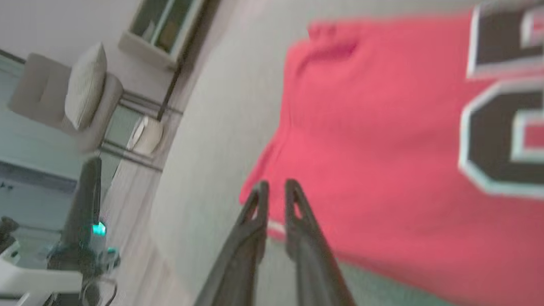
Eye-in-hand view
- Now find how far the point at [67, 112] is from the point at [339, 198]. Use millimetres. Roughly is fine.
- The point at [67, 112] lies at a distance from the point at [339, 198] of about 1324 mm.
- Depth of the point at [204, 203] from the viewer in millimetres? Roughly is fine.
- The point at [204, 203] appears at a camera distance of 329 mm.
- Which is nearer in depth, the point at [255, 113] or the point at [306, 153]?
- Between the point at [255, 113] and the point at [306, 153], the one that comes first in depth is the point at [306, 153].
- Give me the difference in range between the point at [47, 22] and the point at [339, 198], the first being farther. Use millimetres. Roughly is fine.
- From the camera, the point at [47, 22] is more distant than the point at [339, 198] by 1488 mm.
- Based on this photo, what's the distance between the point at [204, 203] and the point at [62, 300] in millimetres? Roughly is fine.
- The distance from the point at [204, 203] to the point at [62, 300] is 170 mm.
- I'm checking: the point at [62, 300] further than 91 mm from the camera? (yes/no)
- yes
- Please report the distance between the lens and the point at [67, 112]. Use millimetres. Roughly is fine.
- The point at [67, 112] sits 1073 mm from the camera.
